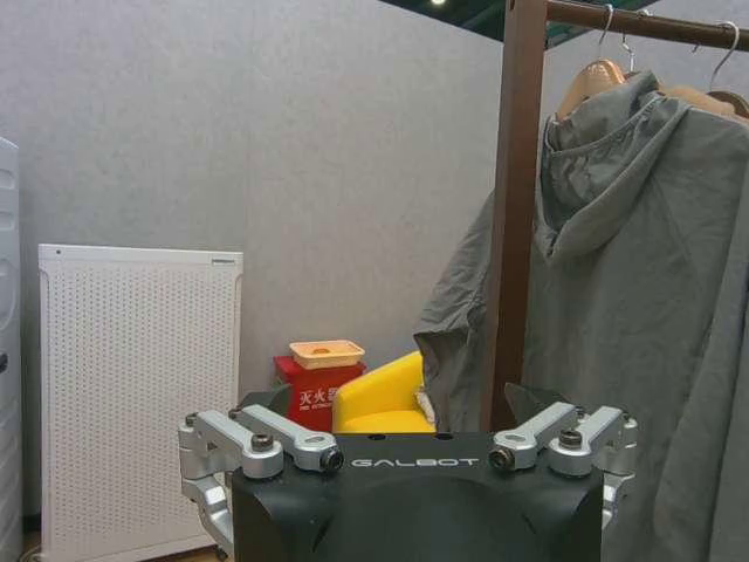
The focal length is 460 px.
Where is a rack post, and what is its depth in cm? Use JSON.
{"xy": [523, 100], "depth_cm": 54.1}
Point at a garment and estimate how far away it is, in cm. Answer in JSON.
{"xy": [640, 262], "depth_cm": 45.1}
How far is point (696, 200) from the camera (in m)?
0.405
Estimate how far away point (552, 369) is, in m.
0.612
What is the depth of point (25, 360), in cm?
157.4
